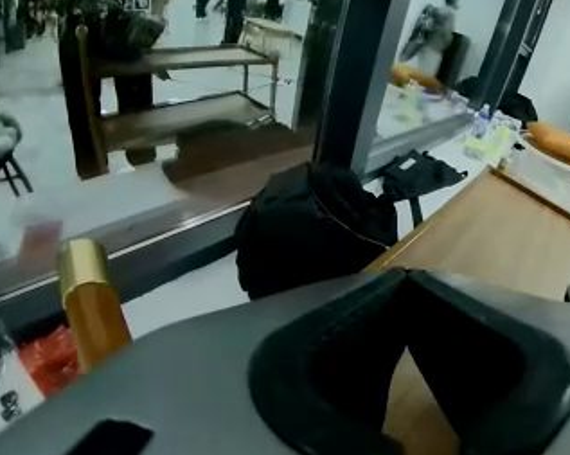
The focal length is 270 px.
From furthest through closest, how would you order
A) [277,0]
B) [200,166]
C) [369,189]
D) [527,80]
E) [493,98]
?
[527,80]
[493,98]
[369,189]
[200,166]
[277,0]

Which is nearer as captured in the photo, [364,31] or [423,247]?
[423,247]

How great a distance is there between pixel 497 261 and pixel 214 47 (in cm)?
61.3

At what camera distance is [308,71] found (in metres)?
0.601

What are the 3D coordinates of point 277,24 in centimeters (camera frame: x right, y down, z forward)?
(-4.7, -40.0, 47.4)

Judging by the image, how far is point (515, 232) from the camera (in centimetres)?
36.4

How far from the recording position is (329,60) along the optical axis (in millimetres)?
593

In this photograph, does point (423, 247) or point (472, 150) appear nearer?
point (423, 247)

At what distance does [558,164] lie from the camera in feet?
3.798

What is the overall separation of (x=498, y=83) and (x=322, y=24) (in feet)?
5.857

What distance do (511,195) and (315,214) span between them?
415 millimetres

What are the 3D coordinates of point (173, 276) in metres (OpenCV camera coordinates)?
(-0.233, 0.105, 0.622)

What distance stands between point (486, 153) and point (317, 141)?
102.3 centimetres

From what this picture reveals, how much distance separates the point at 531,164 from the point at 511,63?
2.645ft

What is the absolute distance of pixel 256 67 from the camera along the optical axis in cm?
53.4

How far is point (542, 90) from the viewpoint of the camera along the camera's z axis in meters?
1.685

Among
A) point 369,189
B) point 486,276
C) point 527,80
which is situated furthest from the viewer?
point 527,80

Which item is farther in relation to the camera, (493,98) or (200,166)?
(493,98)

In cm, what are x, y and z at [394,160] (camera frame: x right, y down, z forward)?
(39.1, -23.4, 92.4)

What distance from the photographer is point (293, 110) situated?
67.1cm

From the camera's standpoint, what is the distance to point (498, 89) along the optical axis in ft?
4.542

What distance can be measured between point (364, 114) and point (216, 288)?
510 mm

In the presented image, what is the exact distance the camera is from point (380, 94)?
0.575 m
